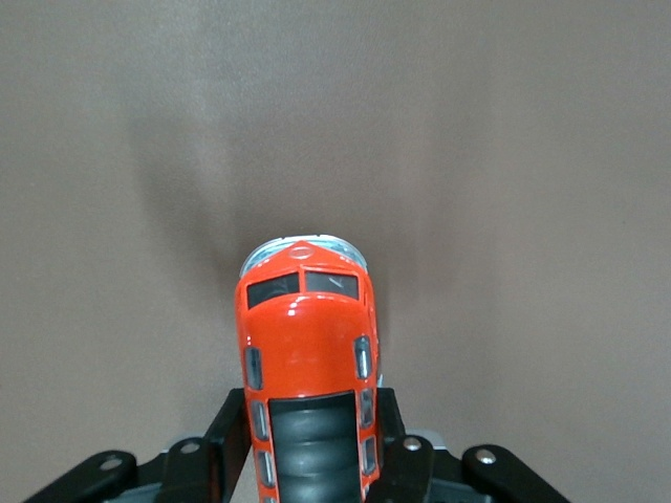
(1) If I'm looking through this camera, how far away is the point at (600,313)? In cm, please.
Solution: 19.0
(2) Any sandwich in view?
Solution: no
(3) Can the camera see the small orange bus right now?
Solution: yes
